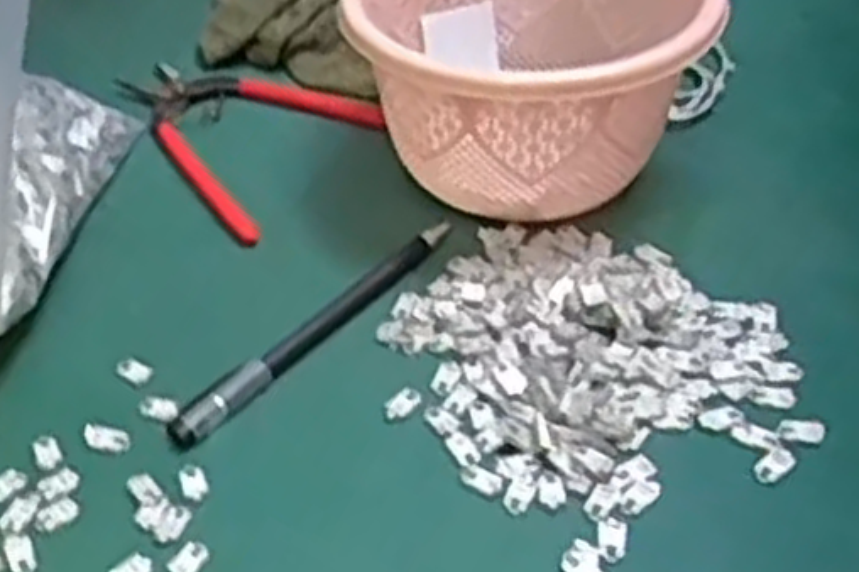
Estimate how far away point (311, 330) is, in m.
0.463
